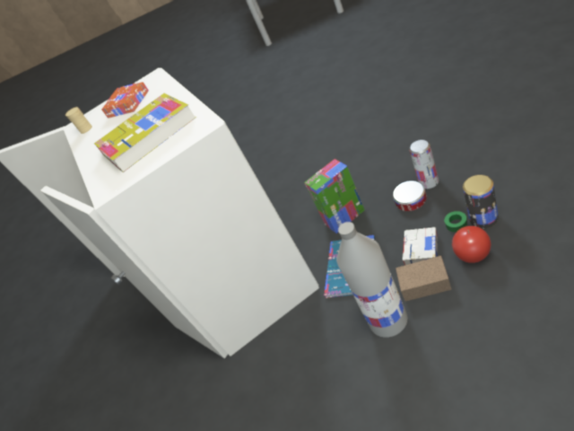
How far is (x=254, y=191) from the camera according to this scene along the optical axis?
1.011 meters

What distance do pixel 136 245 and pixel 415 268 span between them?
23.75 inches

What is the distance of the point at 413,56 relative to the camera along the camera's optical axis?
1836 mm

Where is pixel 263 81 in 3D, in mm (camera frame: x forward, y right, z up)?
(2170, -103, 587)

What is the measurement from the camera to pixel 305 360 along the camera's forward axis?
1.109 m

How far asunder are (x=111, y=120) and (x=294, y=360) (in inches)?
26.72

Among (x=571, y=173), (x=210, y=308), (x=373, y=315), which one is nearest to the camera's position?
(x=373, y=315)

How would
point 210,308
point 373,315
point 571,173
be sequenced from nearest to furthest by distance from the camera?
point 373,315 → point 210,308 → point 571,173

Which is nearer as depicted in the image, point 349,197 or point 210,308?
point 210,308

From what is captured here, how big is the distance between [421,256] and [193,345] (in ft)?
2.021

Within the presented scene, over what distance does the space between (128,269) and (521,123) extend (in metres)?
1.105

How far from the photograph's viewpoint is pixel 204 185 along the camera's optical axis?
95.1cm

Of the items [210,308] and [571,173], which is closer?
[210,308]

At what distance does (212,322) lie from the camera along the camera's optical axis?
3.682 ft

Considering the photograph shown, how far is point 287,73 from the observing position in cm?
213.5

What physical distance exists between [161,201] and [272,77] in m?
1.374

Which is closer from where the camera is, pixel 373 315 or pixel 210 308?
pixel 373 315

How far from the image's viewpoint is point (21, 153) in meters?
1.255

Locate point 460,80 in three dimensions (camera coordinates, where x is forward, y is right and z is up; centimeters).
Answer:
(161.4, 57.5, 44.7)

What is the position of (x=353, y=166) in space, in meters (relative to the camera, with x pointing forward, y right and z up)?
(1.519, 0.207, 0.151)

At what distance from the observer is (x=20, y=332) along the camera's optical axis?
1590 millimetres

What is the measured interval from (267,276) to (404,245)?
13.38 inches

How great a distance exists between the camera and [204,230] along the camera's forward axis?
99.8 cm
